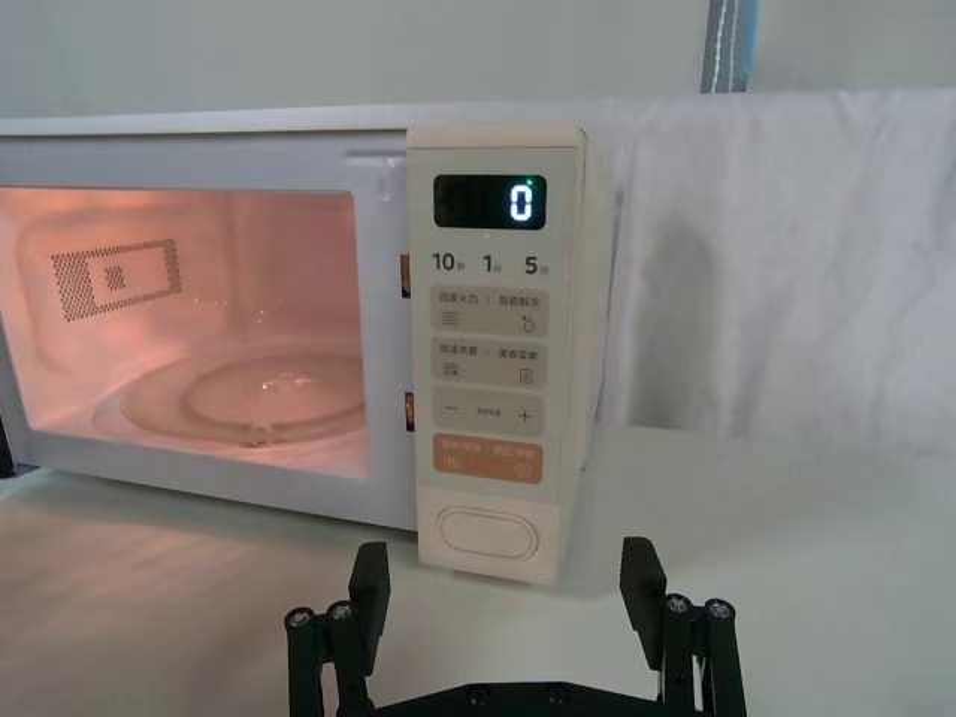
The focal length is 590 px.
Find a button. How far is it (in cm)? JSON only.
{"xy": [480, 531], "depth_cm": 33.0}
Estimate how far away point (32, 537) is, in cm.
38.9
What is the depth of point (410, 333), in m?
0.305
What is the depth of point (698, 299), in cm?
60.2
